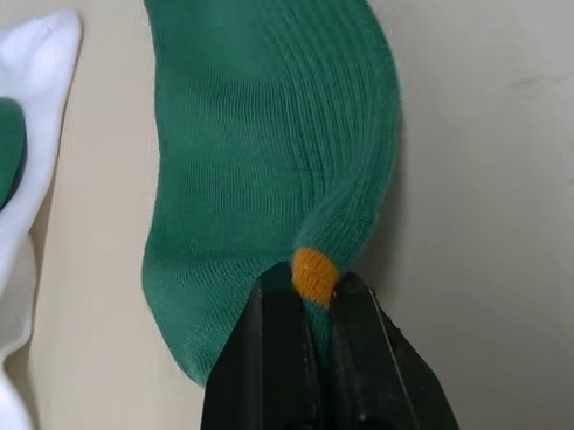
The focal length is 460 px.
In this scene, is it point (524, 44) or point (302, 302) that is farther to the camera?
point (524, 44)

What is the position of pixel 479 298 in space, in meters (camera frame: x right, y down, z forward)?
(0.036, 0.016, 0.087)

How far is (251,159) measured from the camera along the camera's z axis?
4.91 inches

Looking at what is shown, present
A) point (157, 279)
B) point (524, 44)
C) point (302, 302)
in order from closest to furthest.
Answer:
point (302, 302) → point (524, 44) → point (157, 279)

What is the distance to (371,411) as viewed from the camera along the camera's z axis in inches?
2.25

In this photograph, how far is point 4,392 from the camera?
0.456 ft

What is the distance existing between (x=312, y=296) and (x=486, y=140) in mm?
52

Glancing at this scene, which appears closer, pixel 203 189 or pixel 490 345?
pixel 490 345

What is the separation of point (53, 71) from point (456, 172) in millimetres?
190

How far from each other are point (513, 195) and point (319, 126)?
0.046 meters

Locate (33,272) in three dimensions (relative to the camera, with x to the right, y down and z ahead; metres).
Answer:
(-0.093, 0.021, 0.162)

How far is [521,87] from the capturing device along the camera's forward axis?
0.098 meters

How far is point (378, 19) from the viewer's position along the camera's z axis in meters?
0.120

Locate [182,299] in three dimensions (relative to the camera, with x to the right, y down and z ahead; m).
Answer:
(-0.027, 0.022, 0.116)

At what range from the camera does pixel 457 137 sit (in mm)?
99

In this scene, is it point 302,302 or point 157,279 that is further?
point 157,279

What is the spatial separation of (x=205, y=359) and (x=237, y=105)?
7.2 centimetres

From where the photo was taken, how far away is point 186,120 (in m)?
0.146

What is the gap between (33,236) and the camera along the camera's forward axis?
6.79 inches

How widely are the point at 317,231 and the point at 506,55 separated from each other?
0.190 ft

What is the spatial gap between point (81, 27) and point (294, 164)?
15.9cm

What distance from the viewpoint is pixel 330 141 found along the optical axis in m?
0.111

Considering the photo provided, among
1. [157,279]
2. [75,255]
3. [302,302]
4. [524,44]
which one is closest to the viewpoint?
[302,302]
